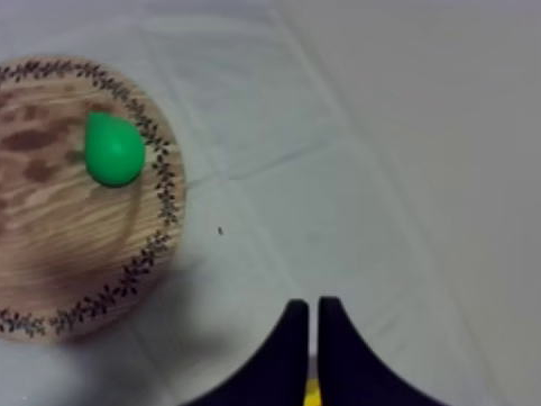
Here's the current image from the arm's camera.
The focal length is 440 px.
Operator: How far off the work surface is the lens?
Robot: approx. 16.8 inches
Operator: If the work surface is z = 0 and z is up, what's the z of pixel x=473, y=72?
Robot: approx. 6.7 inches
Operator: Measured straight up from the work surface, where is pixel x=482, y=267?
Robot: approx. 2.3 inches
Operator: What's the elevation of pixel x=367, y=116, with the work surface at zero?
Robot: approx. 0.7 inches
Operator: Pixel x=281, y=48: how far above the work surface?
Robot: approx. 0.0 inches
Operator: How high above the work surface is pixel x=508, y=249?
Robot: approx. 4.1 inches
